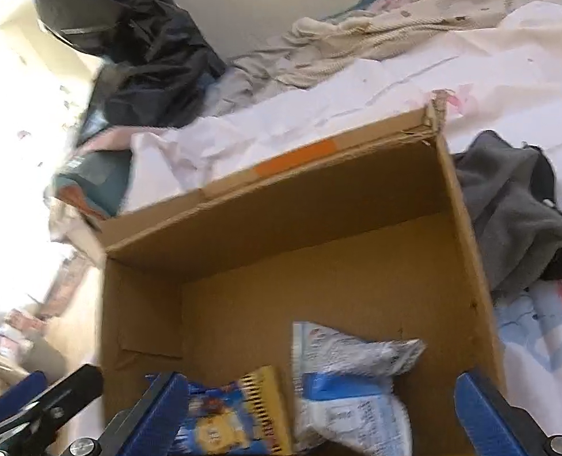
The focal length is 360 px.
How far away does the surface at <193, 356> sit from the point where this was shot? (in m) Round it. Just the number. 0.32
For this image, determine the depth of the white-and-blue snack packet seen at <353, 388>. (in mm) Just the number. 190
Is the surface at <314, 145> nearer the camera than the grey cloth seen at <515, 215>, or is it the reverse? grey cloth seen at <515, 215>
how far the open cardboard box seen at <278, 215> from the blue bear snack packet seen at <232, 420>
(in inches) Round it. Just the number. 7
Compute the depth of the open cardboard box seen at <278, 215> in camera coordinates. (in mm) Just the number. 252
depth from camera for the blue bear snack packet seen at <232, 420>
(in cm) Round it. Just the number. 25
